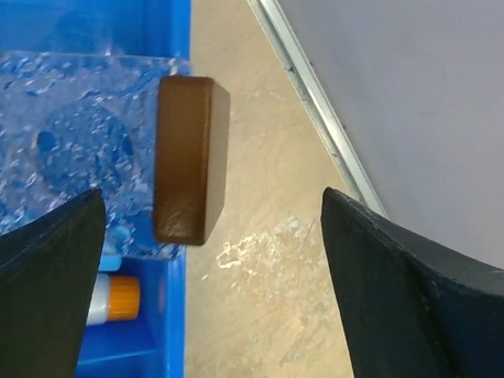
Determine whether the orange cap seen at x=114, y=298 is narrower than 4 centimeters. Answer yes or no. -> Yes.
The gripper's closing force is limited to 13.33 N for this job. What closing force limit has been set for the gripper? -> The closing force limit is 13.33 N.
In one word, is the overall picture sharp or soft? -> Soft
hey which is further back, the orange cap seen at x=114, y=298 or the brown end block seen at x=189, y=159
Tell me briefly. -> The orange cap, by depth.
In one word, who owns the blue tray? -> Unknown
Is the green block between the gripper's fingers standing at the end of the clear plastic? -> The block at the end of the clear plastic is brown, not green.
